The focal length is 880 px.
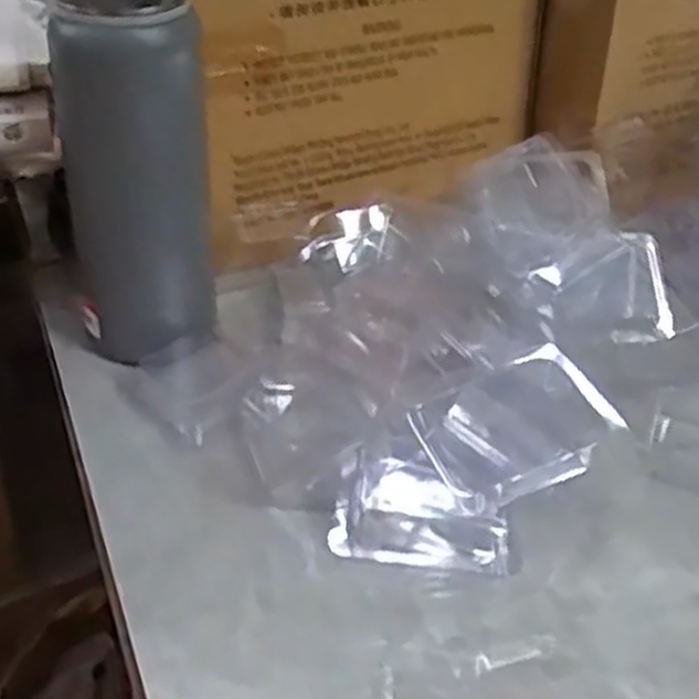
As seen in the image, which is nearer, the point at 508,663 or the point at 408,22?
the point at 508,663

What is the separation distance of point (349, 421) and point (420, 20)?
0.294m

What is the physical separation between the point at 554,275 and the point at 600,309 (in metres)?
0.064

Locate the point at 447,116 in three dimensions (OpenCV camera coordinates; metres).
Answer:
(0.077, -0.182, 0.662)

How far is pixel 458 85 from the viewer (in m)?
0.649

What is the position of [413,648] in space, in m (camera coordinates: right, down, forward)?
(0.028, 0.125, 0.409)

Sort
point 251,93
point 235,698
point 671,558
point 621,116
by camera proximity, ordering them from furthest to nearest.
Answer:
point 621,116 → point 251,93 → point 671,558 → point 235,698

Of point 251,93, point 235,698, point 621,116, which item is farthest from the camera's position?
point 621,116

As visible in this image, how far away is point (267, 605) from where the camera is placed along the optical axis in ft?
1.405

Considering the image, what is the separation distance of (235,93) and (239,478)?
0.254m

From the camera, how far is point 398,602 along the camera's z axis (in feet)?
1.397

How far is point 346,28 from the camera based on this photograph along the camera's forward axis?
1.889 ft

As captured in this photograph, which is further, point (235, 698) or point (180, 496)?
point (180, 496)

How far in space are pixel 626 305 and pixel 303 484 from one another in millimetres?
242

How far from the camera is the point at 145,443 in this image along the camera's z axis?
0.513 meters

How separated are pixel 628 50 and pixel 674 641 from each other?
40.7 centimetres

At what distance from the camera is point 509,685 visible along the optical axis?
39.9 centimetres

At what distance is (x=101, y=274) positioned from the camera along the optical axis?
1.883 ft

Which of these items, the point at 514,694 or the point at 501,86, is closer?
the point at 514,694

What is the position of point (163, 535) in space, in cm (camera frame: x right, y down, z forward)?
(-9.1, 8.7, 45.8)

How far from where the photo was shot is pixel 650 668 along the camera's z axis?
405 mm

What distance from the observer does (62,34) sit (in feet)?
1.492

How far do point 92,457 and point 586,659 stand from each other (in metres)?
0.277
